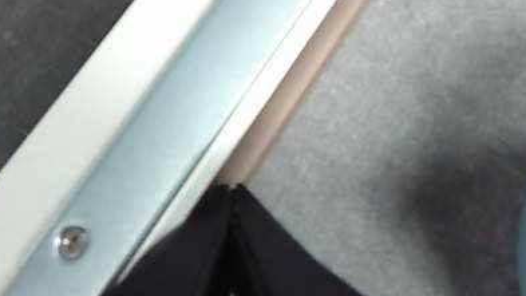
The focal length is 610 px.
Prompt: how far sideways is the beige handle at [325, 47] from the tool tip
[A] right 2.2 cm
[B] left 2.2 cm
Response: A

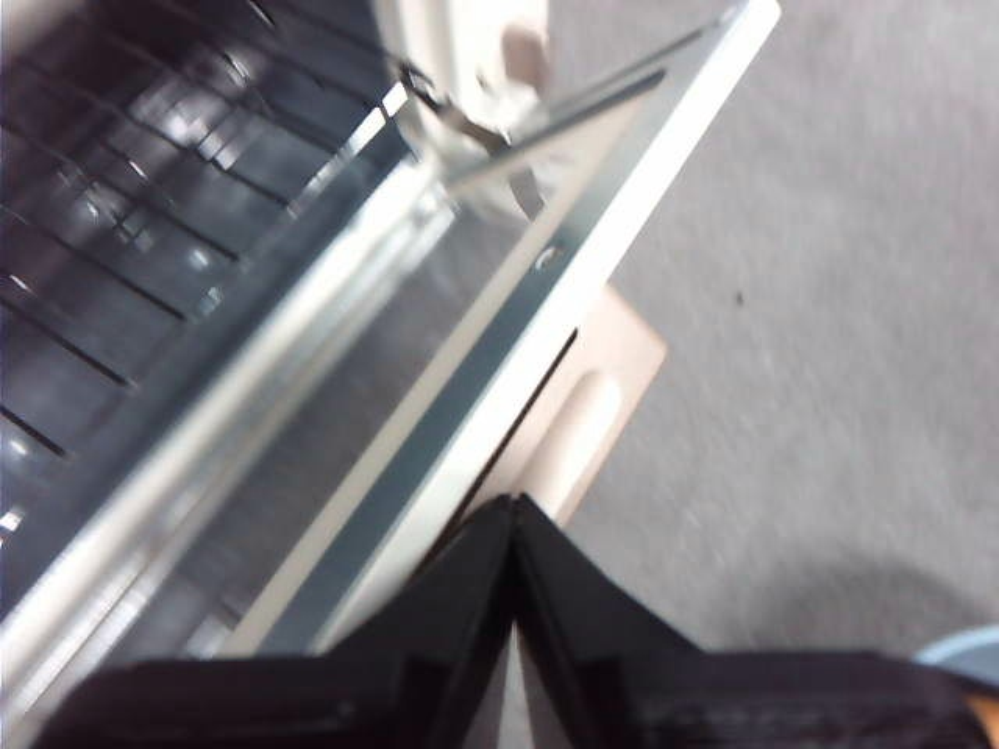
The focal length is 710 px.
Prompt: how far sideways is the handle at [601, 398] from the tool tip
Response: right 1.7 cm

